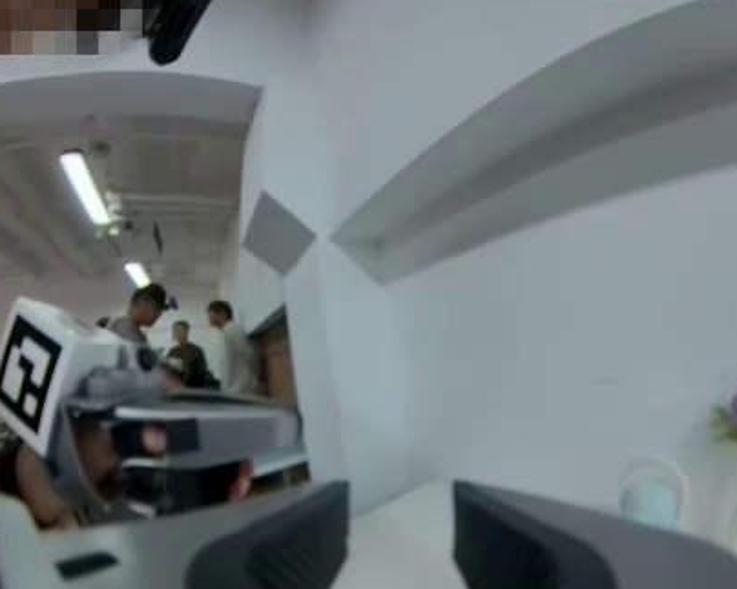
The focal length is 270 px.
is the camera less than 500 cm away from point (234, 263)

yes

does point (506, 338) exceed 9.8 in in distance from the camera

yes

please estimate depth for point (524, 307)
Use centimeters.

approximately 45.7 cm

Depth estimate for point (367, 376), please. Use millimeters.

approximately 742 mm

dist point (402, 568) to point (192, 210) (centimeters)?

approximately 364.2 cm

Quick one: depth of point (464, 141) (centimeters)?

approximately 43.9 cm

